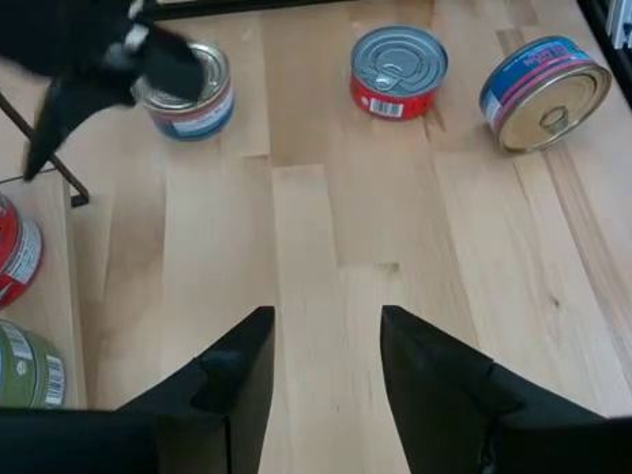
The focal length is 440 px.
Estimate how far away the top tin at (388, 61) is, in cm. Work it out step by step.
Physical size ~ 8.3 cm
Edges: (352, 61), (447, 61)
Size in the image = 447 - 352 = 95 px
Distance from the camera = focal length * physical size / size in the image = 440 * 8.3 / 95 = 38.4 cm
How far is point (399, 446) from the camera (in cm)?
29.4
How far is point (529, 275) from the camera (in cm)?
33.7
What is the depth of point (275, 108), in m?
0.41
